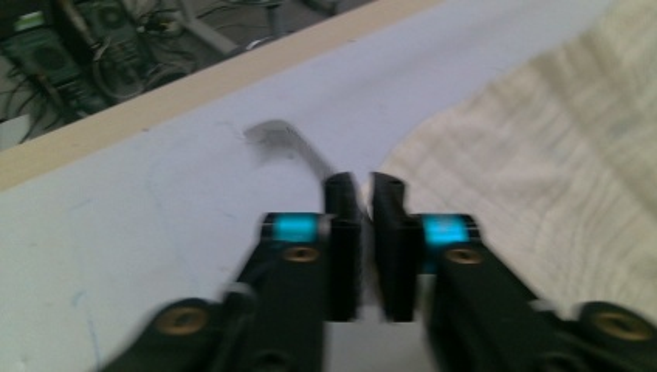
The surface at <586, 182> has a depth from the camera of 20.3 centimeters.
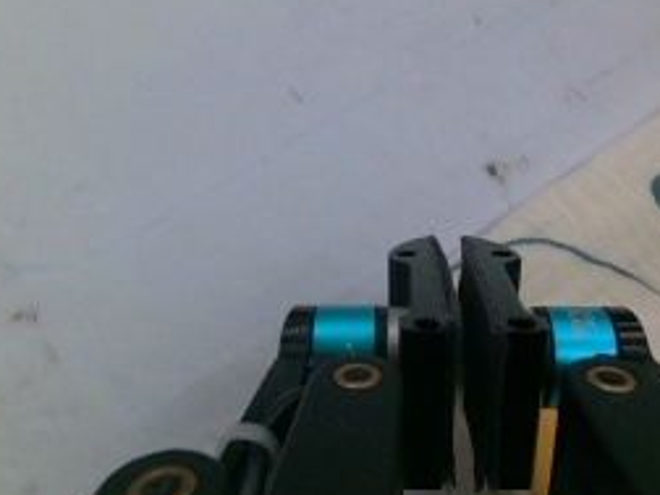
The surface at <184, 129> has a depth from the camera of 15.2 centimeters.
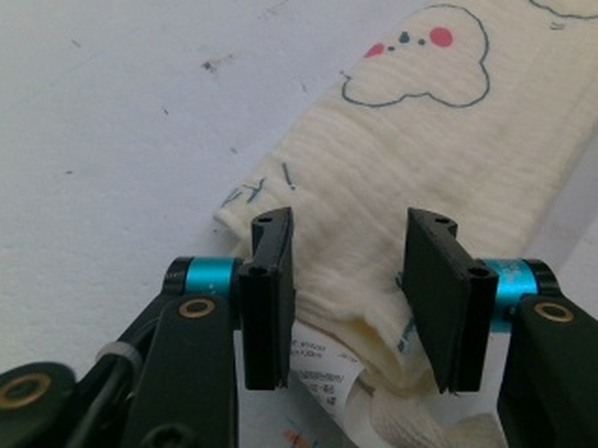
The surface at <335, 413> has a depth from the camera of 8.5 centimeters.
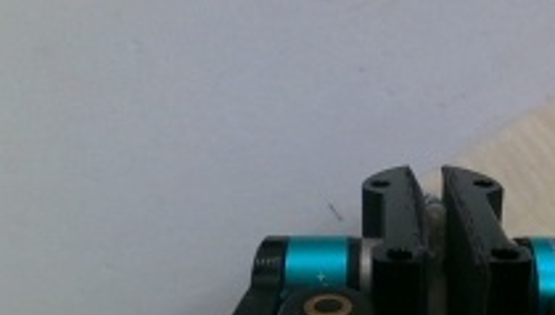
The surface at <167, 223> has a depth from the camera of 13.6 centimeters.
